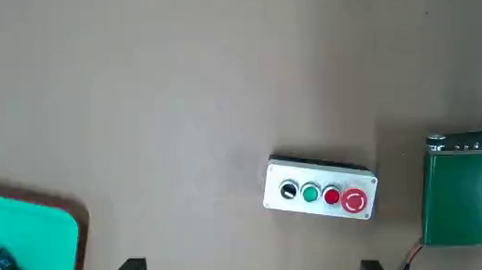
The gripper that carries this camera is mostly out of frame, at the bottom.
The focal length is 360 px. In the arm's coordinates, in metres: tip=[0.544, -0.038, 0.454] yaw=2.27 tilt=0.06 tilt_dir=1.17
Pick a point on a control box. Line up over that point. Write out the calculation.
Control box: pixel (304, 185)
Spot straight below the gripper: (267, 130)
Error right in the image ≈ 0.056 m
Error up in the image ≈ -0.078 m
Image right, in the arm's axes = (cos(yaw), sin(yaw)) = (cos(2.27), sin(2.27)) = (-0.644, 0.765)
Image up, in the arm's axes = (-sin(yaw), cos(yaw)) = (-0.765, -0.644)
Move = error right × image right + error up × image up = 0.056 × (-0.644, 0.765) + (-0.078) × (-0.765, -0.644) = (0.024, 0.093) m
Goal = tip + move = (0.544, -0.038) + (0.024, 0.093) = (0.568, 0.055) m
Length of the move = √(0.024² + 0.093²) = 0.096 m
Already lined up (within 0.02 m)? 0.096 ≥ 0.02, so no
